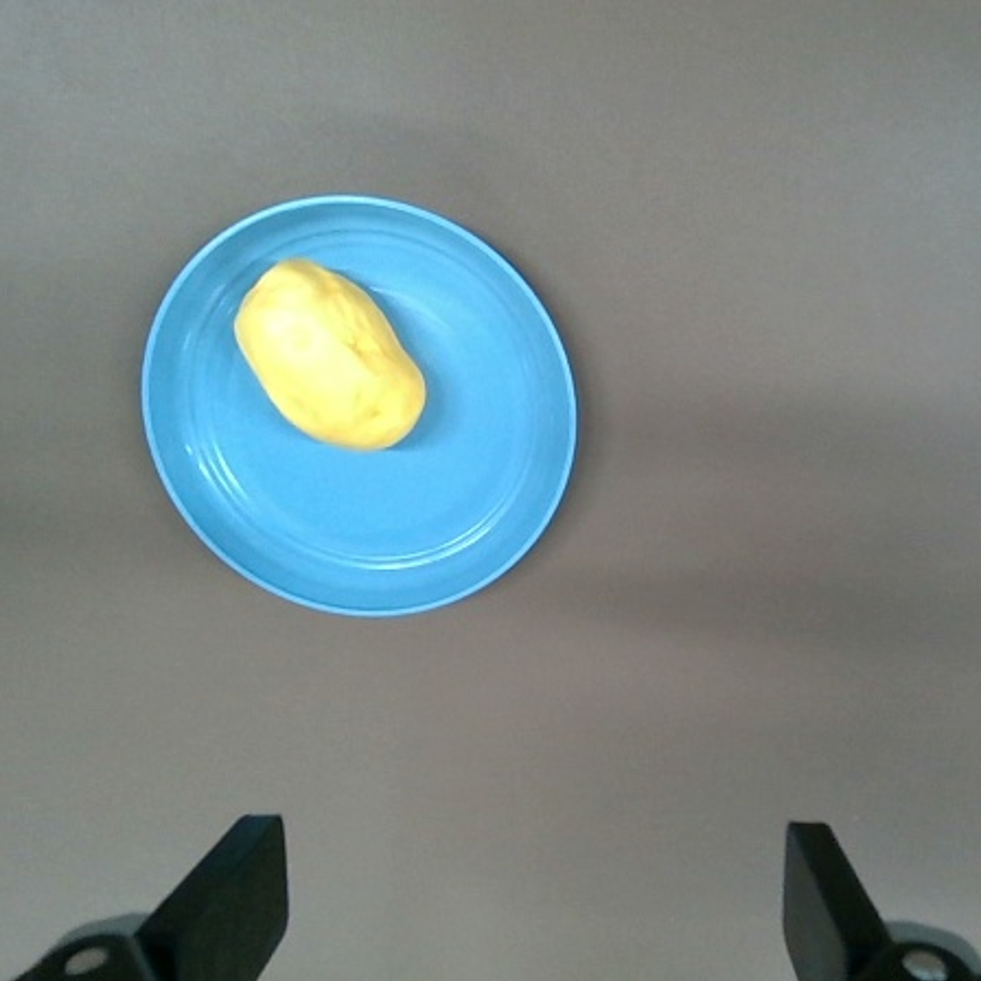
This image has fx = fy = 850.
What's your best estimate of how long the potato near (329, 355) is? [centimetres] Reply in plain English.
Along its longest axis, the potato near (329, 355) measures 8.8 cm.
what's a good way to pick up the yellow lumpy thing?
grip it gently across its narrower sides and lift straight up.
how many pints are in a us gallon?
there are 8 pints in a us gallon.
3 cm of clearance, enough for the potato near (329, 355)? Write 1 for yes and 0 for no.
0
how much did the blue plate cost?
can't tell from the photo
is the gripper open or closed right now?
it's open
